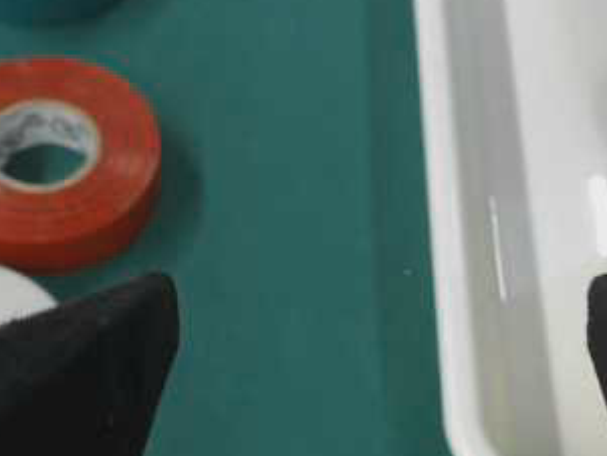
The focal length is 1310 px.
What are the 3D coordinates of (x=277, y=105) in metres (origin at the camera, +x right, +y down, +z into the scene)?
(-0.009, -0.042, 0.450)

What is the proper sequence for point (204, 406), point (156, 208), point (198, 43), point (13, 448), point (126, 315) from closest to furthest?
point (13, 448) → point (126, 315) → point (204, 406) → point (156, 208) → point (198, 43)

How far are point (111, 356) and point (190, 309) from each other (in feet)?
0.888

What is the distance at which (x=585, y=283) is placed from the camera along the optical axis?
41.5cm

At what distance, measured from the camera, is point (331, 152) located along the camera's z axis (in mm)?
440

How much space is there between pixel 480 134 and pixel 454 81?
0.101 feet

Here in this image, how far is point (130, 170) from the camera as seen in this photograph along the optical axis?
411 mm

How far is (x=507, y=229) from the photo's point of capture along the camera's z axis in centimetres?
42.5

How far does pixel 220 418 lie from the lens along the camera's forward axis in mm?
382

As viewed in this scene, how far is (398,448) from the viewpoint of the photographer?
37.9 cm

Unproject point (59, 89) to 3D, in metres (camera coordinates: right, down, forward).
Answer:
(-0.078, -0.044, 0.427)

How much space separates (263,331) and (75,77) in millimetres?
105

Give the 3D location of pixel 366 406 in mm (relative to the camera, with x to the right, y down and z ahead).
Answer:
(18, 53, 386)

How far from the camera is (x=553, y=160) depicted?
0.443 meters

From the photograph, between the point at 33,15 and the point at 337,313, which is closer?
the point at 337,313

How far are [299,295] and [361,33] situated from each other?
114 mm

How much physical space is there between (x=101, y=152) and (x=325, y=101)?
0.270 ft

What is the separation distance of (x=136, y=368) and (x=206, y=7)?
347 millimetres

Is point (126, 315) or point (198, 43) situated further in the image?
point (198, 43)

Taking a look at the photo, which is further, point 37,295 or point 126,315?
point 37,295

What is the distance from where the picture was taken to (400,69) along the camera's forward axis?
46.3 centimetres

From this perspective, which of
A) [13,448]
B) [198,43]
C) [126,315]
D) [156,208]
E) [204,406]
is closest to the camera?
[13,448]

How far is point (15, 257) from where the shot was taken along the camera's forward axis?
399 millimetres
